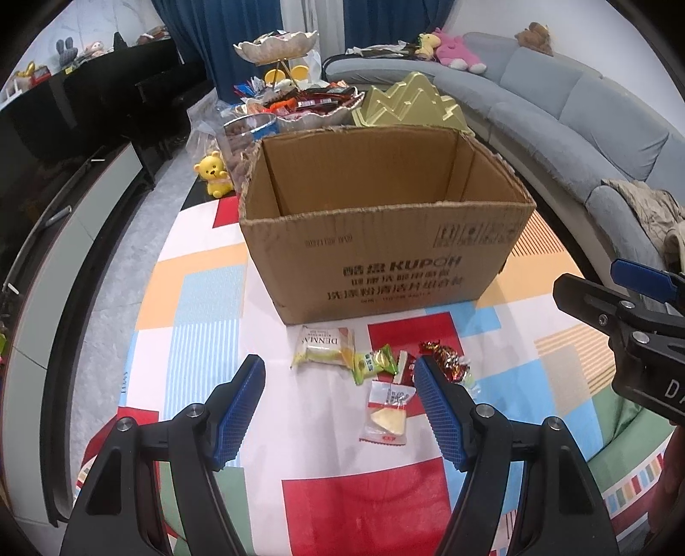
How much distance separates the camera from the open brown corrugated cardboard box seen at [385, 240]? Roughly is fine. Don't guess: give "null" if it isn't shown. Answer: 0.18 meters, roughly.
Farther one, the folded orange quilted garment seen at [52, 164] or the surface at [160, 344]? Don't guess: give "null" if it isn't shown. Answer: null
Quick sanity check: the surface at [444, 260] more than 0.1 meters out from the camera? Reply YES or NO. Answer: YES
